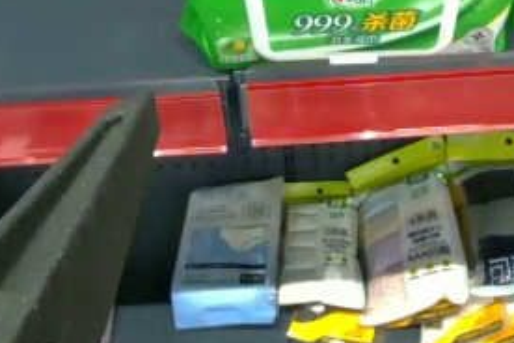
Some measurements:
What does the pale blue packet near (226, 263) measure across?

roughly 11.7cm

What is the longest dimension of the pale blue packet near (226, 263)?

I make the pale blue packet near (226, 263) about 18.1cm.

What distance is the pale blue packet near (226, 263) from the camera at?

The camera is 72.3cm from the pale blue packet near (226, 263).

